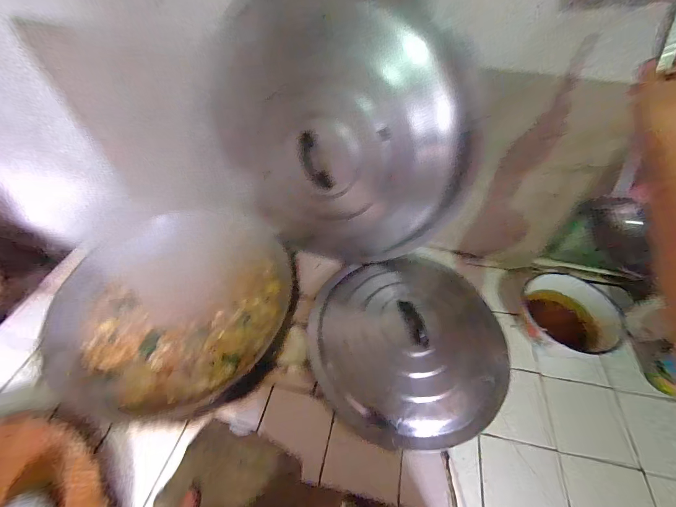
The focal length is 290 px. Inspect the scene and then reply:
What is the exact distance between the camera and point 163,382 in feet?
2.243

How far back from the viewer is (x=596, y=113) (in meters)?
0.544

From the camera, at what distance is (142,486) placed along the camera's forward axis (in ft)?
1.816

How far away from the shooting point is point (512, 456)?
581 millimetres

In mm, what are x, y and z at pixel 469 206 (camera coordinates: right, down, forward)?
(350, -125, 771)

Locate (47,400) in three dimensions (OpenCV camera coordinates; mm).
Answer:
(-618, 314, 618)

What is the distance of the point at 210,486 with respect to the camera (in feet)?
1.121

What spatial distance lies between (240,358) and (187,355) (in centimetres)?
13.4

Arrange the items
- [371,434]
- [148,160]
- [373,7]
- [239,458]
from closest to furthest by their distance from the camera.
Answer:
1. [239,458]
2. [373,7]
3. [371,434]
4. [148,160]

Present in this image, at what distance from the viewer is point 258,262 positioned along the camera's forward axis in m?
0.878

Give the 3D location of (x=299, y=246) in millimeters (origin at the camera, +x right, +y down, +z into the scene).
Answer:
(-107, -20, 806)

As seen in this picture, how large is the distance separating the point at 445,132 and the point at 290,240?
0.459m

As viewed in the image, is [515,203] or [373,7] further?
[515,203]

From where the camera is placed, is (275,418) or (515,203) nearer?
(275,418)

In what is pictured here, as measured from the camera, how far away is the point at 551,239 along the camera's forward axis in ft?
2.474

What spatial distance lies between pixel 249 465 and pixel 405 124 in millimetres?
606

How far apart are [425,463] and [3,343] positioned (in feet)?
3.338

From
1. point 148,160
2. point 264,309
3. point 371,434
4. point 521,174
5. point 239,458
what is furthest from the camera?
point 148,160

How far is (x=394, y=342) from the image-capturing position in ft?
2.206

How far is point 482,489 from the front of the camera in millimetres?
551

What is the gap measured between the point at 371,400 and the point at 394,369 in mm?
84

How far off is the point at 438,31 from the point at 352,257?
528 mm
